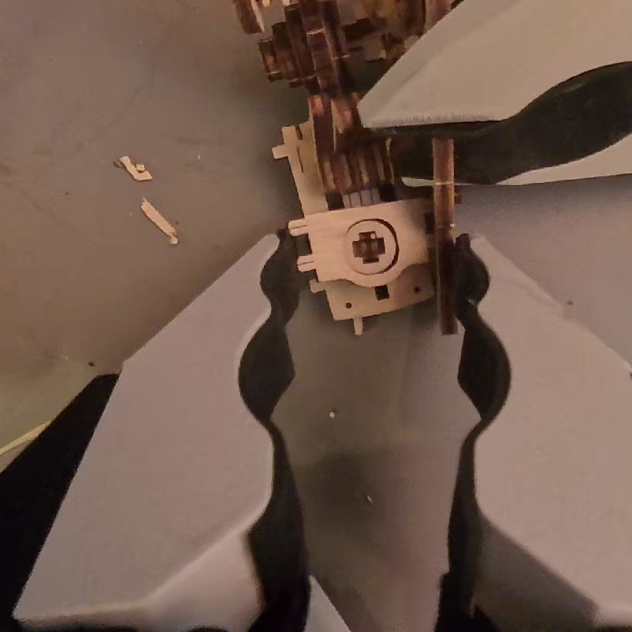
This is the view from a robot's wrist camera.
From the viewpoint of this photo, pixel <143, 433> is 8.6 cm away.
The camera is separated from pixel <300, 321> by 16.5 cm.
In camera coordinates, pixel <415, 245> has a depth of 14.4 cm.
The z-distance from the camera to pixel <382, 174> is 14.3 cm.
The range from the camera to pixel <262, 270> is 11.7 cm.
